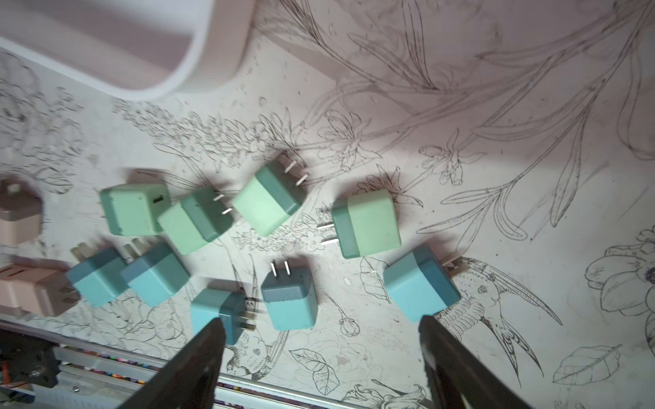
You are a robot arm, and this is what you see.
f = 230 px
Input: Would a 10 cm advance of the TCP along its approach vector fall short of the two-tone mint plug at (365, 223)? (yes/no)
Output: No
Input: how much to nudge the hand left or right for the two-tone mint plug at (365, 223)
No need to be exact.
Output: Right by 3 cm
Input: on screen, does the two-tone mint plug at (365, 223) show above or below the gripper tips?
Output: Above
